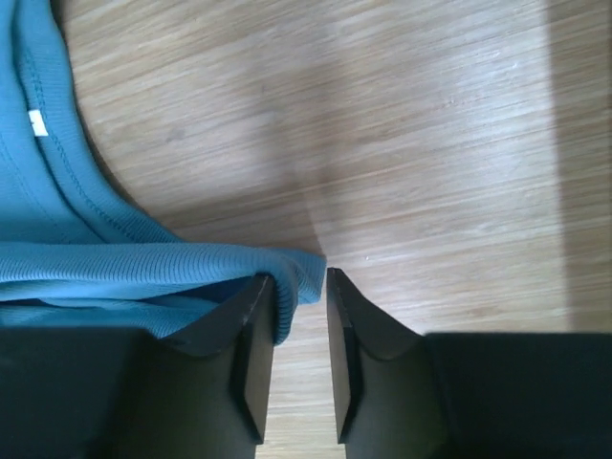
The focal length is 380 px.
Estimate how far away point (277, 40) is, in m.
0.136
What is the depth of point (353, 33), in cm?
13.1
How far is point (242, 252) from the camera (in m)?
0.145
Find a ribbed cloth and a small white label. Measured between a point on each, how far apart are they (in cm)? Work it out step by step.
Ribbed cloth: at (86, 260), depth ≈ 15.6 cm
Small white label: at (36, 121), depth ≈ 16.1 cm
Difference in the image plane ≈ 6.5 cm
Depth difference = 16.1 - 15.6 = 0.5 cm
Straight-line distance = sqrt(difference in the image plane^2 + depth difference^2) = sqrt(6.5^2 + 0.5^2) = 6.5 cm
